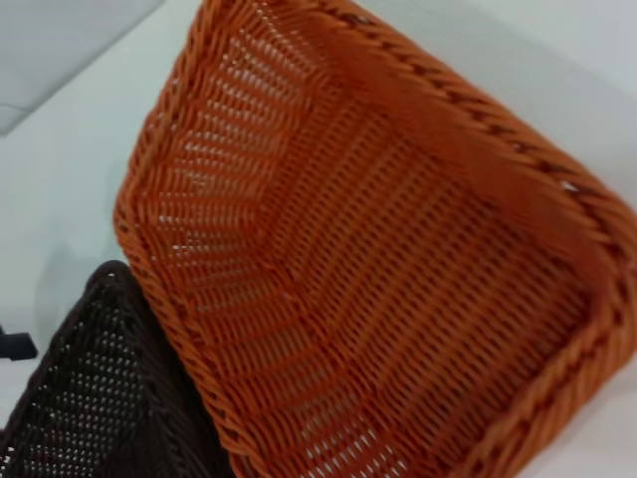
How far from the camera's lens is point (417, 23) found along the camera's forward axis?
0.387 meters

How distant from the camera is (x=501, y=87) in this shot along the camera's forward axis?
0.348 metres

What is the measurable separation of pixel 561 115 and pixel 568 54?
0.108 feet

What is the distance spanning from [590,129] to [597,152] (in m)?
0.013

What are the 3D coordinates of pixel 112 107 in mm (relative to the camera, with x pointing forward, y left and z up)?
(599, 209, 132)

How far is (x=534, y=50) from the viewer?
13.29 inches

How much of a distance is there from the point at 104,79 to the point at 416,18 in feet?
1.167

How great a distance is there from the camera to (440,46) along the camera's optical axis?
375mm

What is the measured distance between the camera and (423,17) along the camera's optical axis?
0.384 metres

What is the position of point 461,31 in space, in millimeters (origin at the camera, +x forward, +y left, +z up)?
(365, -82, 126)

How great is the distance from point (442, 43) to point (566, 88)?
0.275 ft

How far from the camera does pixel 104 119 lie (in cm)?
60.9

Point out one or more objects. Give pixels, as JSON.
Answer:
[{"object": "brown basket", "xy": [91, 398]}, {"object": "orange basket", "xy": [398, 259]}]

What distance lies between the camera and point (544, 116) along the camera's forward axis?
334mm

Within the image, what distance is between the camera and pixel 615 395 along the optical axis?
1.035ft
